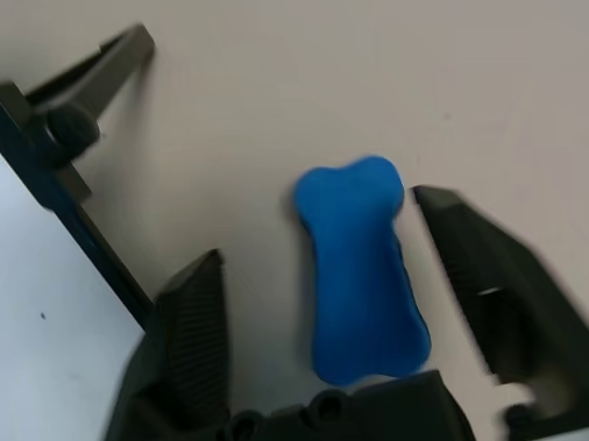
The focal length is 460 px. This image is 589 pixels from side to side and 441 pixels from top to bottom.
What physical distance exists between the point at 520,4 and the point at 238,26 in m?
0.09

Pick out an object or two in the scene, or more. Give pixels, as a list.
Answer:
- bright blue eraser (357,270)

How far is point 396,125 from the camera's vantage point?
14.9cm

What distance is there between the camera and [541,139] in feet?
0.48

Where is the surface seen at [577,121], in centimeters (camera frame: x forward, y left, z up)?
(14.6, -9.3, 3.2)

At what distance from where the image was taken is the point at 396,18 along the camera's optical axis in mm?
147

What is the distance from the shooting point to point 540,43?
0.14m

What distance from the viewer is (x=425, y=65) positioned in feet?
0.48

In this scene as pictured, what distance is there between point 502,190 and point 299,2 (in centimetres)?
9.1

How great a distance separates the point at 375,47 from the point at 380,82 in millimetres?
12

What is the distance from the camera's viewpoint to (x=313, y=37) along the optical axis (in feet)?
0.49

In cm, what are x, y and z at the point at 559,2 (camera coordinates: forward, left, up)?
(14.4, -8.7, 7.1)

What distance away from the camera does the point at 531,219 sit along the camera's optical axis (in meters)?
0.15

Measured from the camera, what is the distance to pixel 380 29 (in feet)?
0.49

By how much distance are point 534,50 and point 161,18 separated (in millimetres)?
125
